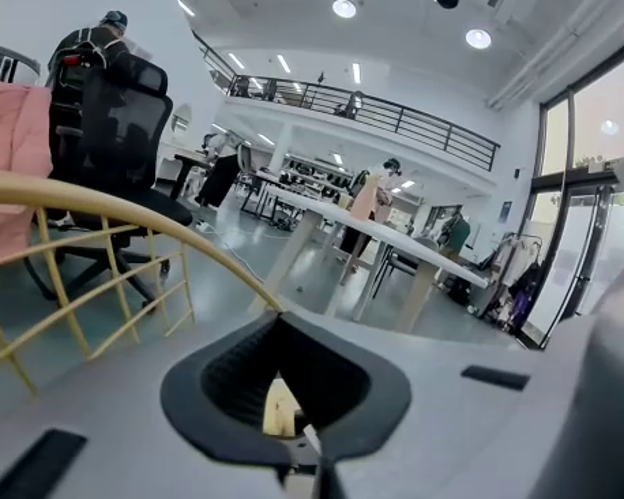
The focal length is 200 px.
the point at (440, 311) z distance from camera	281.7cm
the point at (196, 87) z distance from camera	265.7cm
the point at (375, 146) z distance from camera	461.4cm
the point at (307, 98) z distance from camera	481.3cm
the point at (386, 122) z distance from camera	453.3cm
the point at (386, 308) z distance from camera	223.1cm
